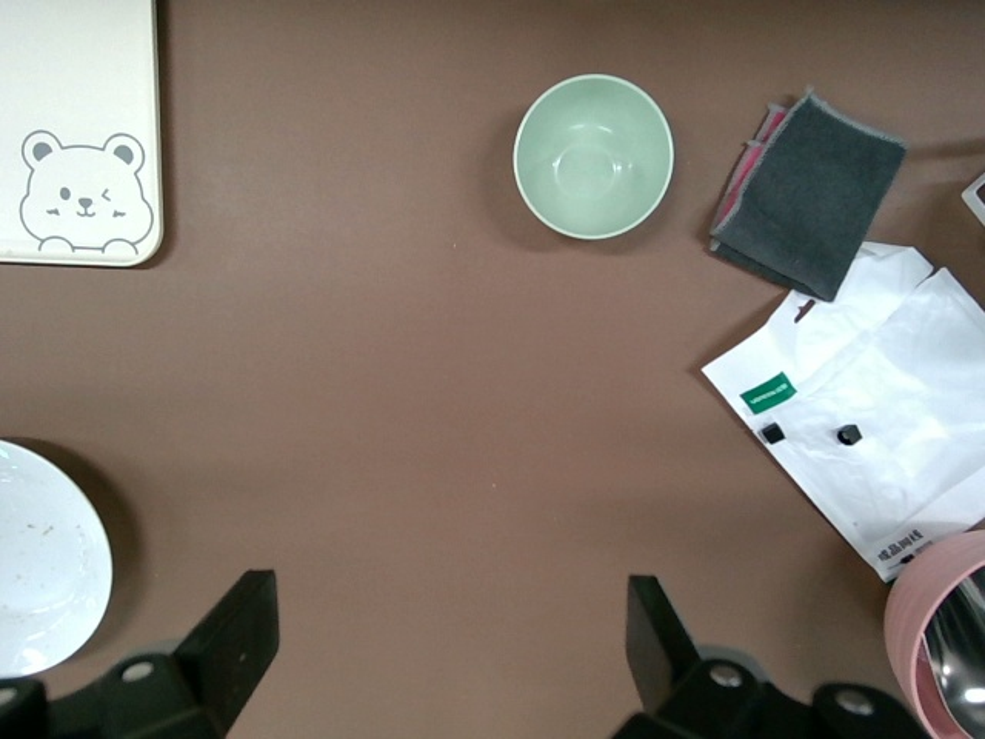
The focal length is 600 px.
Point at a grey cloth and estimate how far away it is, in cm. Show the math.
Pixel: (794, 230)
Edges: (765, 278), (847, 119)
Apparent size = √((847 − 765)² + (278 − 119)²) = 179 px
Real size ≈ 14.2 cm
Distance = focal length × real size / apparent size = 600 × 14.2 / 179 = 47.6 cm
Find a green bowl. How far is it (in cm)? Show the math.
Pixel: (593, 153)
Edges: (594, 74), (594, 239)
Apparent size = 239 − 74 = 165 px
Real size ≈ 12.3 cm
Distance = focal length × real size / apparent size = 600 × 12.3 / 165 = 44.7 cm
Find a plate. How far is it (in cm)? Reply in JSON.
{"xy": [56, 562], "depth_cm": 54.8}
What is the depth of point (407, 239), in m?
0.512
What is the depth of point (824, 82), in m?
0.489
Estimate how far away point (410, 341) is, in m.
0.523
